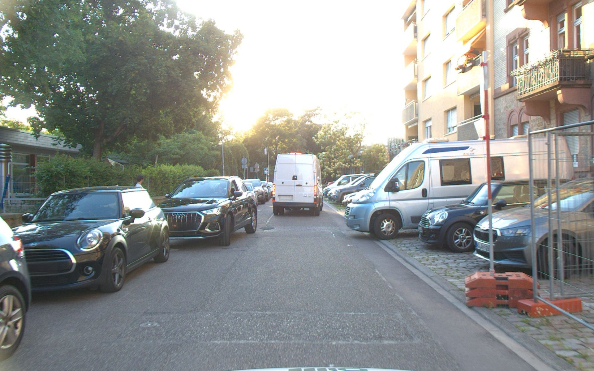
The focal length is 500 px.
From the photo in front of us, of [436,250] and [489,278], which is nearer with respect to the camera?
[489,278]

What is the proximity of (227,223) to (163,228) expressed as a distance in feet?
8.01

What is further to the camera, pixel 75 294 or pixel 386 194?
pixel 386 194

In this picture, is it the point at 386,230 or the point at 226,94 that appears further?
the point at 226,94

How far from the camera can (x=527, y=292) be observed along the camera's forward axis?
592cm

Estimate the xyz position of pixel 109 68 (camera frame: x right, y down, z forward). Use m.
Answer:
(-7.97, -4.49, 20.67)

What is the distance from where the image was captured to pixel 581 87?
1544 centimetres

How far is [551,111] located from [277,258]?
13.2 m

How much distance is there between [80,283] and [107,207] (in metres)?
3.24

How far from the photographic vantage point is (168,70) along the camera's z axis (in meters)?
19.0

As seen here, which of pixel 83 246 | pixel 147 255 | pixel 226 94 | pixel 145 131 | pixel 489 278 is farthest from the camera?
pixel 226 94

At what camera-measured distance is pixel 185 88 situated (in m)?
20.4

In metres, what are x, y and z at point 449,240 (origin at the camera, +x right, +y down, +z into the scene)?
(3.14, 1.19, 10.65)

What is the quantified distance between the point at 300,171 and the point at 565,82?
33.7 ft

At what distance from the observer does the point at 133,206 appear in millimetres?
7803

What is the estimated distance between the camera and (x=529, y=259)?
24.5ft

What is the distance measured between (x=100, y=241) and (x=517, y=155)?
10651mm

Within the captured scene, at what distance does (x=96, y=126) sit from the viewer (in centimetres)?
2161

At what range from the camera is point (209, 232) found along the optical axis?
36.1 feet

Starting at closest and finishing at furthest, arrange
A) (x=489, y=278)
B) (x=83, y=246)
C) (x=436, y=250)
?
(x=489, y=278)
(x=83, y=246)
(x=436, y=250)

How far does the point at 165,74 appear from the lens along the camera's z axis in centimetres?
1874

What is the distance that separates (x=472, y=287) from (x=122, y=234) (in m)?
4.81

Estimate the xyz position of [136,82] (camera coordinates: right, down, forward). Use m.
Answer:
(-7.06, -4.07, 21.31)
